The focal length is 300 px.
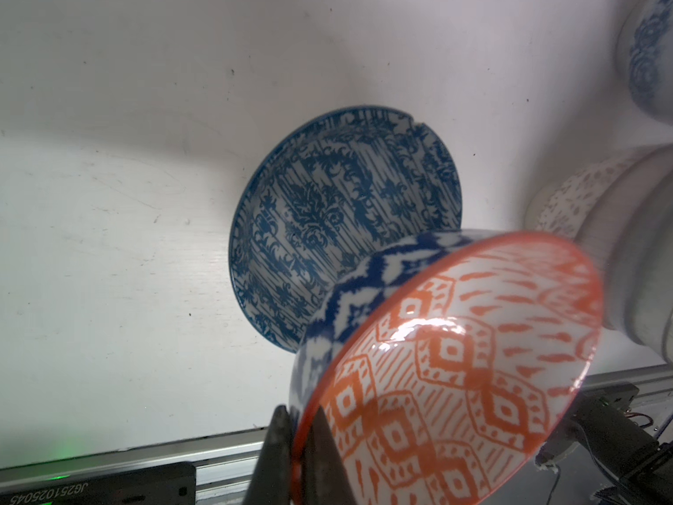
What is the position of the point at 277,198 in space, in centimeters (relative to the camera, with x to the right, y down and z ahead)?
(-3.3, -2.8, 16.0)

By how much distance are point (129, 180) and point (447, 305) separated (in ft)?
0.544

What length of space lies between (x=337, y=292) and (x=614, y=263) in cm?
18.4

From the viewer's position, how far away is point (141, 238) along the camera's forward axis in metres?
0.153

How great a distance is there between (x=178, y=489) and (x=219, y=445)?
0.043m

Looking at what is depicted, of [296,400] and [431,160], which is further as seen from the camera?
[431,160]

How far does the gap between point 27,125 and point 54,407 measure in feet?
0.526

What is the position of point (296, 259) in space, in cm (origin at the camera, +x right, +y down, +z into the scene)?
(-2.6, 0.4, 18.2)

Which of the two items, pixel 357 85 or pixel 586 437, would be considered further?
pixel 586 437

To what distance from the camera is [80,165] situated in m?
0.130

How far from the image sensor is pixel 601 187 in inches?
7.81

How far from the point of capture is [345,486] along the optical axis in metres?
0.064

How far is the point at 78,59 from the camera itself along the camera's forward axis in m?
0.117

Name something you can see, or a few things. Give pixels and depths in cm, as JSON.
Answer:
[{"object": "blue-and-white scroll-patterned ceramic bowl", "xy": [341, 218], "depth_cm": 18.8}]

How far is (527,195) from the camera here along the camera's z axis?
0.255 meters

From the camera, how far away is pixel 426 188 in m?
0.162

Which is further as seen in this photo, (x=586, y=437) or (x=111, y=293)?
(x=586, y=437)

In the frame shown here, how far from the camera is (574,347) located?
122 millimetres
